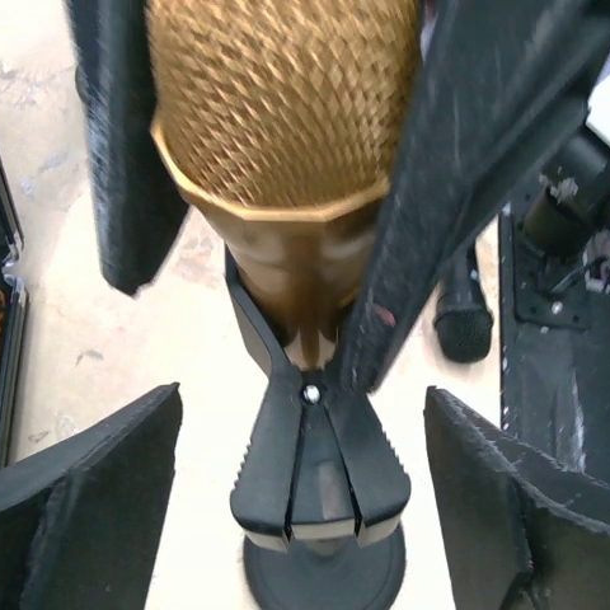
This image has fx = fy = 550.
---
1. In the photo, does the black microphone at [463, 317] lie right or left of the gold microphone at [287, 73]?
right
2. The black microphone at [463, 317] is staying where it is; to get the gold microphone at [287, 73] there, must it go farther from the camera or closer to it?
farther
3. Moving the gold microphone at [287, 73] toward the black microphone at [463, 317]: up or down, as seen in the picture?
down
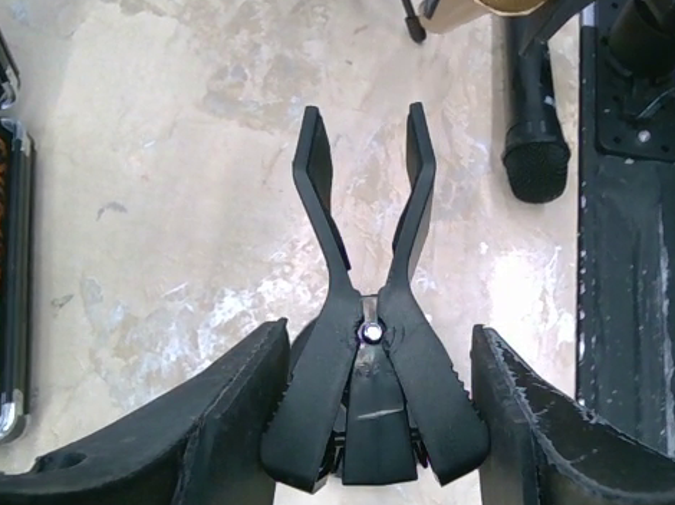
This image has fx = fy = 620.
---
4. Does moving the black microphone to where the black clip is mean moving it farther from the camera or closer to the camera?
closer
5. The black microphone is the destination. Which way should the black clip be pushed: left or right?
right
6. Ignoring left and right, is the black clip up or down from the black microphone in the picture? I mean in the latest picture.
down
